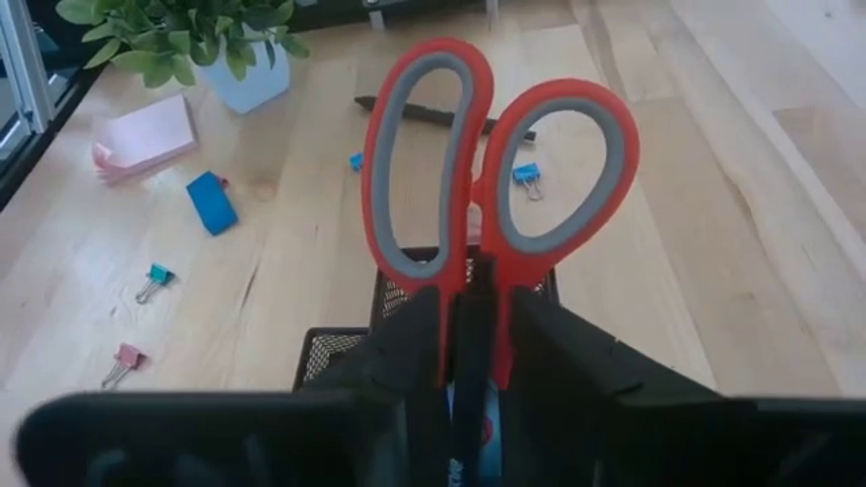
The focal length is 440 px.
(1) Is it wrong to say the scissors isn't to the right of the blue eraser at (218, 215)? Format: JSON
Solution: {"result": "yes"}
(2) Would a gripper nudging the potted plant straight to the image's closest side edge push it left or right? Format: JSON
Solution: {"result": "left"}
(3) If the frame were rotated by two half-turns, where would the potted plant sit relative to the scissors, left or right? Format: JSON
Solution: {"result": "left"}
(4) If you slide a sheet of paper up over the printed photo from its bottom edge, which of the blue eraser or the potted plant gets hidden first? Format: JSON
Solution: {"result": "the blue eraser"}
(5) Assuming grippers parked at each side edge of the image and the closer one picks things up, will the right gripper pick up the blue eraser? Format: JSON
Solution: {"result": "no"}
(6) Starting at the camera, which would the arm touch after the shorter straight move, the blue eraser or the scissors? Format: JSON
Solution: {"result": "the scissors"}
